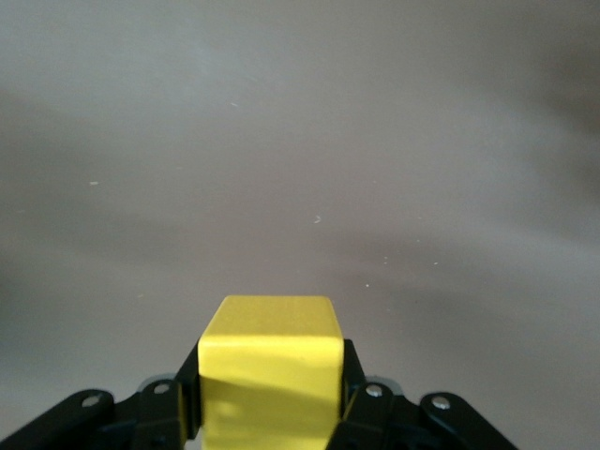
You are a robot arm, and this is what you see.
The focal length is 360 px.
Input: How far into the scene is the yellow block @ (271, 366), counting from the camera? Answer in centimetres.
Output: 12.8
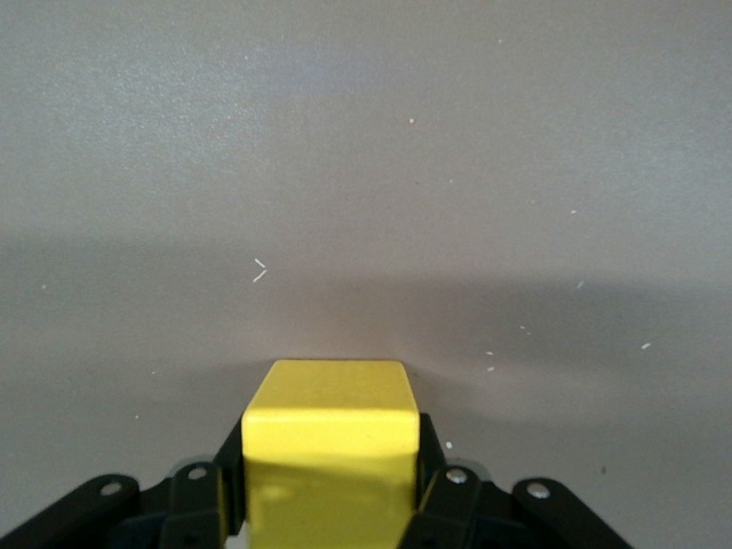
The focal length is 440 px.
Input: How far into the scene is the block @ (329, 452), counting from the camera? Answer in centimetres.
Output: 12.9
